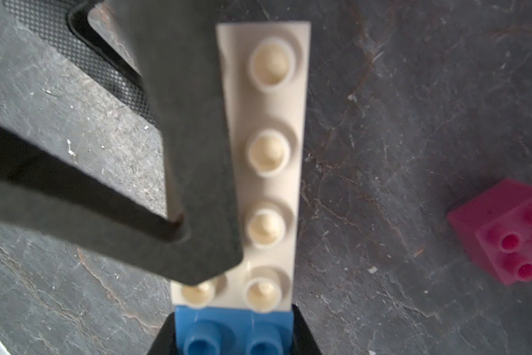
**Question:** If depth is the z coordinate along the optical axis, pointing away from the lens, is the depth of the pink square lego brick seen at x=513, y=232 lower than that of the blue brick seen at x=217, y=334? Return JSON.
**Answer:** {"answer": "no"}

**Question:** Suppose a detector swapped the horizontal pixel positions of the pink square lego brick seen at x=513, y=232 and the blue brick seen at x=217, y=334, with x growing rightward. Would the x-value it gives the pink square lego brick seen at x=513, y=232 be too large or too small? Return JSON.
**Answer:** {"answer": "too small"}

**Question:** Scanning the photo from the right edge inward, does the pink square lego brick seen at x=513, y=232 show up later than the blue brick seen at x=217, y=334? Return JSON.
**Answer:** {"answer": "no"}

